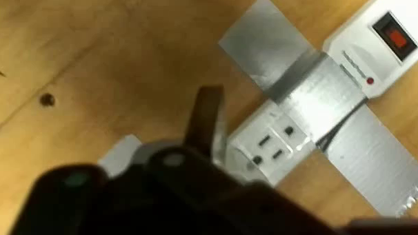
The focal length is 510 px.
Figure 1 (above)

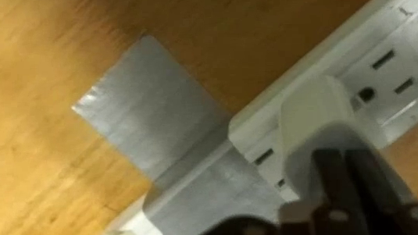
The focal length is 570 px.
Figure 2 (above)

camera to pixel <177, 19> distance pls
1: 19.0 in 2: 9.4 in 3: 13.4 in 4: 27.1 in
2: 9.4 in
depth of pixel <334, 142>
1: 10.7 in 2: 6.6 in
2: 6.6 in
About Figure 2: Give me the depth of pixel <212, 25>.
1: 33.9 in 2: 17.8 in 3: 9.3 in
3: 9.3 in
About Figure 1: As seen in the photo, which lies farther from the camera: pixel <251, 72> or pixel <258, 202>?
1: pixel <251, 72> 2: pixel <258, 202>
1: pixel <251, 72>
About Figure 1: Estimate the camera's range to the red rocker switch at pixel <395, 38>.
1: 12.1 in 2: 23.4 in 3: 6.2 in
1: 12.1 in
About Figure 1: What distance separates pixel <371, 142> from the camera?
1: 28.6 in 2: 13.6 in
2: 13.6 in
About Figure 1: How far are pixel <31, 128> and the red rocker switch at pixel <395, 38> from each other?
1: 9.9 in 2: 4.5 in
1: 9.9 in
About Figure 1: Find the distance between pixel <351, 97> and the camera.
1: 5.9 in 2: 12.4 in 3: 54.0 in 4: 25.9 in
2: 12.4 in
